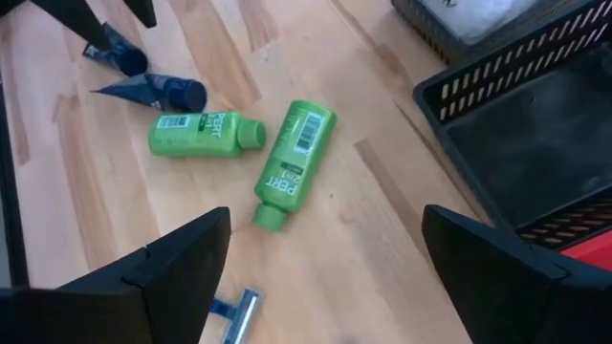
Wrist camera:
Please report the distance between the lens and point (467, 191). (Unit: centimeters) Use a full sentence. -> Judging by eye, point (467, 191) is 21.1 centimeters from the camera.
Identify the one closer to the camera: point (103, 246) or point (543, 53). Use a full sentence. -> Depth-wise, of point (103, 246) and point (543, 53), the nearer is point (543, 53).
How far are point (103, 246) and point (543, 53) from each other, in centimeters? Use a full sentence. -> From point (103, 246) to point (543, 53) it is 36.8 centimeters.
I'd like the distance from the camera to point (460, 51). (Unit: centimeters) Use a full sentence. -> The camera sees point (460, 51) at a depth of 19.3 centimeters.
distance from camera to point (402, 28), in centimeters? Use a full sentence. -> The range from the camera to point (402, 28) is 25.6 centimeters.
